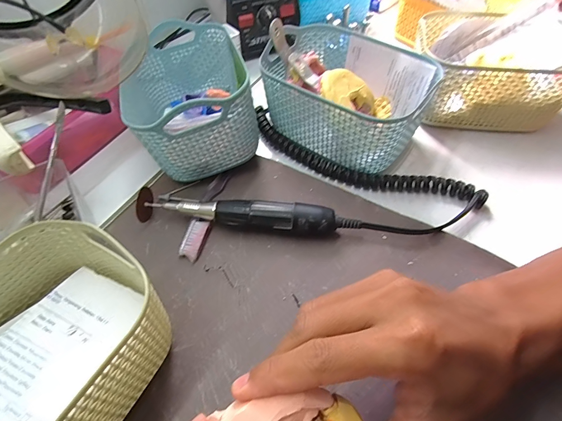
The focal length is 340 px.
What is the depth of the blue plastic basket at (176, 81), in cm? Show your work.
Edges: (187, 21), (187, 182)
True size ≈ 17.0 cm
Size in the image = 182 - 21 = 161 px
Depth = focal length × true size / size in the image = 340 × 17.0 / 161 = 35.9 cm
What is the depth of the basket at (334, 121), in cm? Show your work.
Edges: (259, 65), (420, 121)
True size ≈ 18.3 cm
Size in the image = √((420 - 259)² + (121 - 65)²) = 170 px
Depth = focal length × true size / size in the image = 340 × 18.3 / 170 = 36.6 cm
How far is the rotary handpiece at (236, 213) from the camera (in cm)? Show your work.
Edges: (136, 204), (335, 220)
True size ≈ 18.4 cm
Size in the image = √((335 - 136)² + (220 - 204)²) = 200 px
Depth = focal length × true size / size in the image = 340 × 18.4 / 200 = 31.3 cm
